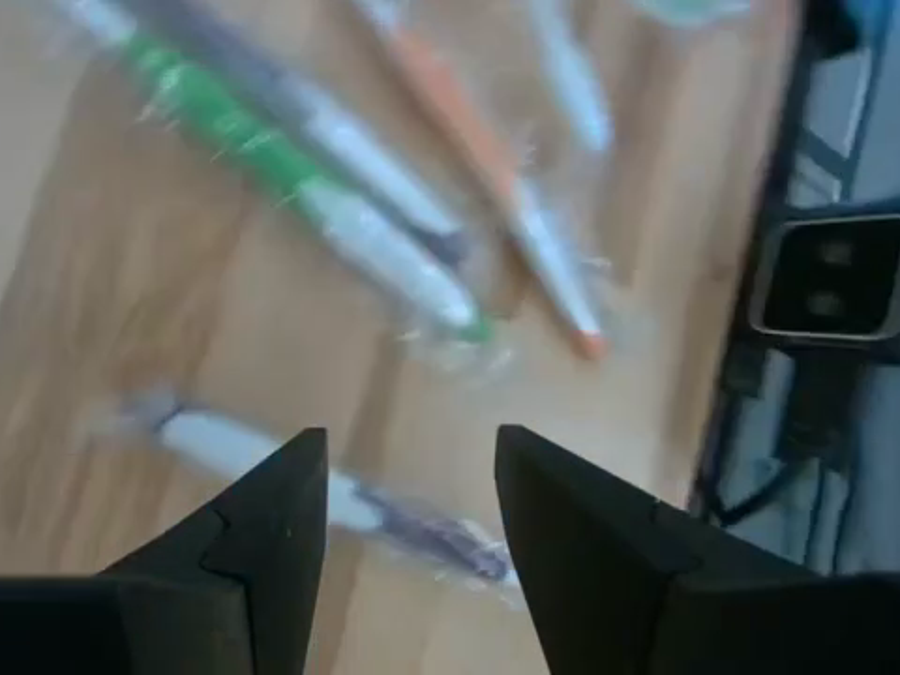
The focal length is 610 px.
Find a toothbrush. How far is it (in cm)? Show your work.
Location: (366, 240)
Endpoints: (261, 184), (294, 145)
Span in the image = √((294 − 261)² + (184 − 145)²) = 51 px
True span ≈ 1.3 cm
Distance = focal length × true span / span in the image = 610 × 1.3 / 51 = 15.5 cm
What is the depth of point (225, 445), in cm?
14.8
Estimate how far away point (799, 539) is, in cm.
23.3
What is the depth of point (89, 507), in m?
0.137
